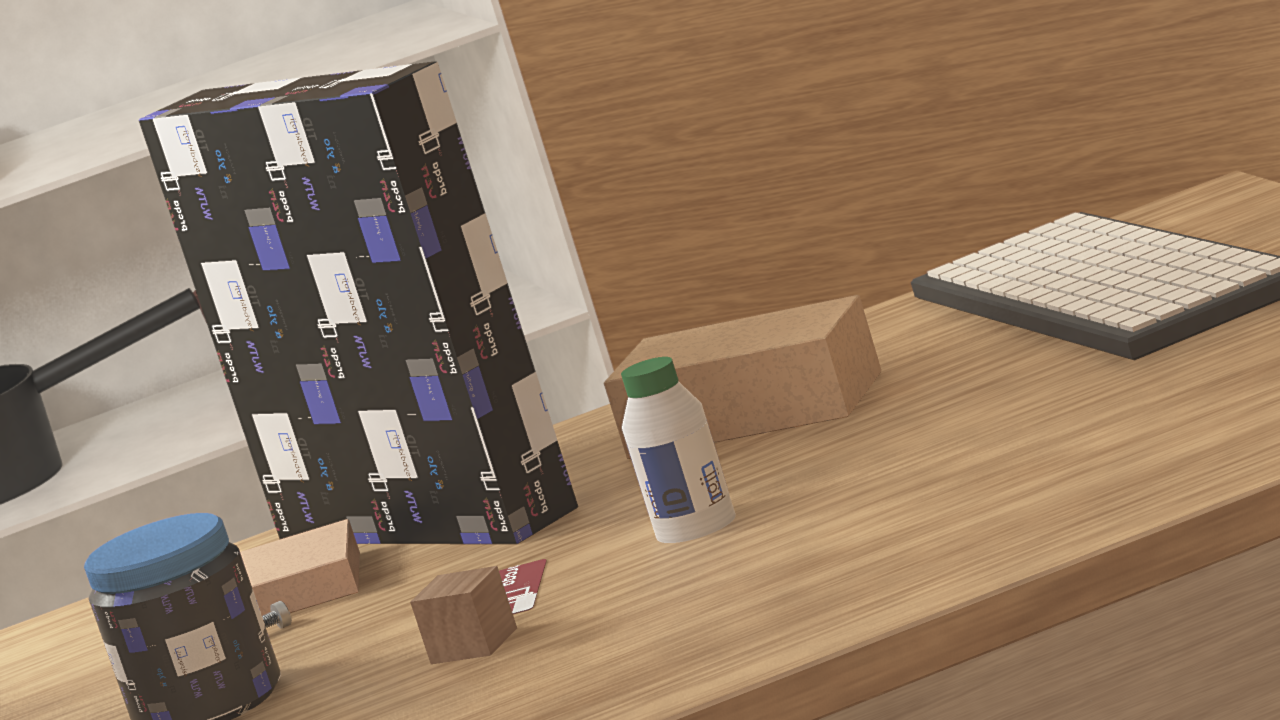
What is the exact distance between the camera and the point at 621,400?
2.496 metres

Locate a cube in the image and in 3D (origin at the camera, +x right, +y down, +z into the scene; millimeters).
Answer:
[463,615], at (-95, 137, 2219)

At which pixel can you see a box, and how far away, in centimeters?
(766, 368), 246.1 centimeters

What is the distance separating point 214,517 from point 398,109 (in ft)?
0.861

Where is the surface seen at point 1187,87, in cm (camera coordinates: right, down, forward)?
(68.4, -34.1, 516.2)

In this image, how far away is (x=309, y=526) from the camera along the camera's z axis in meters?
2.532

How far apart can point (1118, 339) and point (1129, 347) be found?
1.3 centimetres

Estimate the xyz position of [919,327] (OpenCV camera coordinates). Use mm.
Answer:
(176, -20, 2601)

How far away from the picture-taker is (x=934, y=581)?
212.2cm

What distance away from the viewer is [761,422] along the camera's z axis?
247.3 centimetres

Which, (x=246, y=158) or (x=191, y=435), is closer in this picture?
(x=246, y=158)

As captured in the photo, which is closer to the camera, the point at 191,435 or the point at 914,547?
the point at 914,547

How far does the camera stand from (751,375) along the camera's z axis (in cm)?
246.5

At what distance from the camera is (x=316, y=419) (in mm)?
2486

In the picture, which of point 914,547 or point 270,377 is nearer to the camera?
point 914,547

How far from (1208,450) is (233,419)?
1796 mm

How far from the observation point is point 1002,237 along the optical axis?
5.352m

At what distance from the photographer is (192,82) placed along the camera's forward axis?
398.4cm

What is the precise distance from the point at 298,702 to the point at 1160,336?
54.8cm
